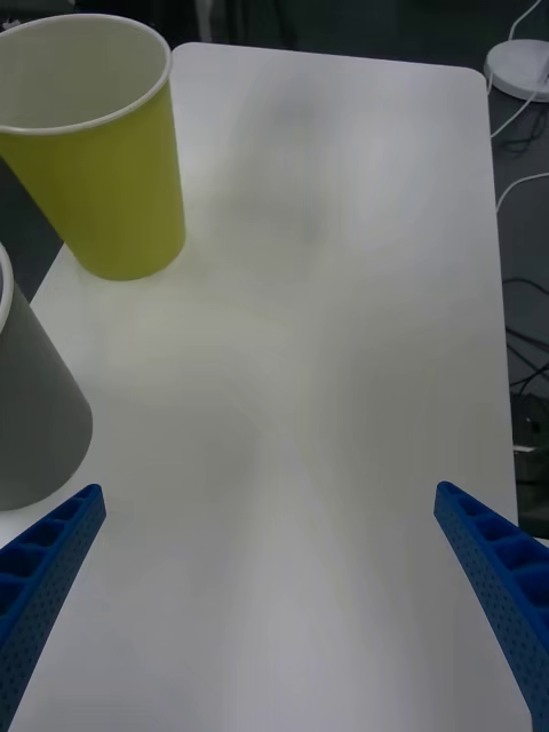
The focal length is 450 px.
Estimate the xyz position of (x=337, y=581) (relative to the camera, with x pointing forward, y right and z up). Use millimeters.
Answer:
(417, 61, -199)

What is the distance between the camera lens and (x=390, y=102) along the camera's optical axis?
2.597ft

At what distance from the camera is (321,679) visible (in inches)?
14.95

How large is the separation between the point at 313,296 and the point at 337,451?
0.680 ft

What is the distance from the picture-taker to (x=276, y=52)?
2.886 ft

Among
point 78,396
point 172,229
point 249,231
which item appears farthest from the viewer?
point 249,231

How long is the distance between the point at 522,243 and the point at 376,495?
1.563 m

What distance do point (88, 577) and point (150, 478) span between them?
0.105 metres

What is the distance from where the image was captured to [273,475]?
0.467m

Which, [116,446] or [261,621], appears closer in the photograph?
[261,621]

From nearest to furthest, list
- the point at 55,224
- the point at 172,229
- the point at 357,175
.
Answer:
the point at 55,224, the point at 172,229, the point at 357,175

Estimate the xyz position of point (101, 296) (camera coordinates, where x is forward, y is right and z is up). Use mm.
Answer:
(585, -223, 93)

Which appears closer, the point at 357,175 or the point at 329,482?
the point at 329,482

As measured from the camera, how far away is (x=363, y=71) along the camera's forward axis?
0.841 metres

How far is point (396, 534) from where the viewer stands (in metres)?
0.437

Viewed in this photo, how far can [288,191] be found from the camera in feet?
2.225

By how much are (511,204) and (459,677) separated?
5.967ft

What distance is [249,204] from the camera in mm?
666

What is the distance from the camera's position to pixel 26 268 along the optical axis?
1552 mm

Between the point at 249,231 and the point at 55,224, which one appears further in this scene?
the point at 249,231

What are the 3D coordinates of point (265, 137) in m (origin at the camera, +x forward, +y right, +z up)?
(0.744, -0.011, 0.384)

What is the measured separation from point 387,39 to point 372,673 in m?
2.875

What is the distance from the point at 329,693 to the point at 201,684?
0.109 metres
